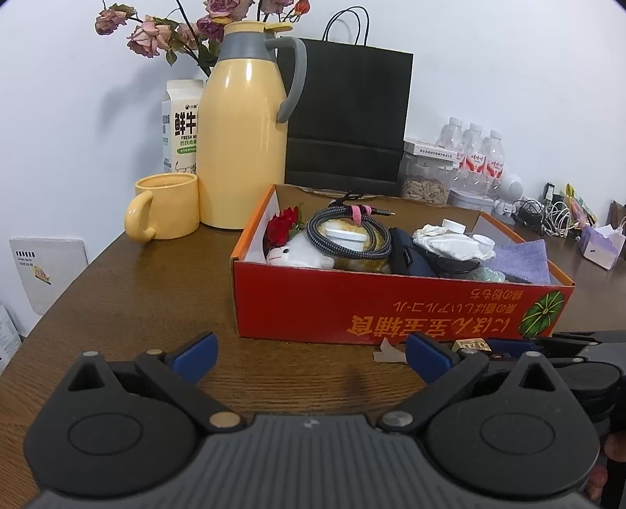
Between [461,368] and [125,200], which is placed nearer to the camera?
[461,368]

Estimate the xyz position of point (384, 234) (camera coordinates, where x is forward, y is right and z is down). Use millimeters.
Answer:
(306, 75, -21)

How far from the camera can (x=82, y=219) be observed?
0.650m

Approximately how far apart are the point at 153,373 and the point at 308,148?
0.509 meters

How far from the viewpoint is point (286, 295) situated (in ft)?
0.677

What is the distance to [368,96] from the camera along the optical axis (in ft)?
1.595

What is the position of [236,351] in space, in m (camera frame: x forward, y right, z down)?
(0.215, -0.059, 0.075)

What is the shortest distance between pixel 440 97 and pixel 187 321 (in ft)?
2.273

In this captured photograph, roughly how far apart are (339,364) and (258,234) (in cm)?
13.7

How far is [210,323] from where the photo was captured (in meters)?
0.241

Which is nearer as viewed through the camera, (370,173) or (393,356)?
(393,356)

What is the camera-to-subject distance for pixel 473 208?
56.6 centimetres

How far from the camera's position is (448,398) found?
6.5cm

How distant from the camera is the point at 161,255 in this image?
338 mm

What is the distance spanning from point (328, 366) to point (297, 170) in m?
0.410

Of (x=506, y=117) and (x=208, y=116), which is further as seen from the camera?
(x=506, y=117)

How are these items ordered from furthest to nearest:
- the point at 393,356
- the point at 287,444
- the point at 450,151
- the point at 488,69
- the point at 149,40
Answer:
the point at 488,69, the point at 450,151, the point at 149,40, the point at 393,356, the point at 287,444

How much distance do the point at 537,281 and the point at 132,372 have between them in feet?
1.045

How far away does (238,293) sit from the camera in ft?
0.679

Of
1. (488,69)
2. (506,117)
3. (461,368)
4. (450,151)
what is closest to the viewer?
(461,368)

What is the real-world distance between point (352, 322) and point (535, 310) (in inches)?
7.20

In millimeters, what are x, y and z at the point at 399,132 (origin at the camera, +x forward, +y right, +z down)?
(510, 164, -231)

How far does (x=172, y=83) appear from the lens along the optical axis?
0.408m
